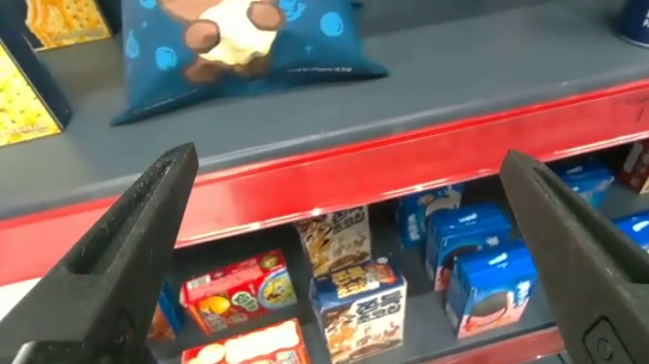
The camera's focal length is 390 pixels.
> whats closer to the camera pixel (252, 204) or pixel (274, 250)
pixel (252, 204)
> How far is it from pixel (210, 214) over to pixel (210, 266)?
roughly 0.381 m
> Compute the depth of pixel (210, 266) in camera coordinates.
roughly 0.603 m
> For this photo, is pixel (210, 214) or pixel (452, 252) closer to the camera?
pixel (210, 214)
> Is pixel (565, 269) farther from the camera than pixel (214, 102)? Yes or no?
no
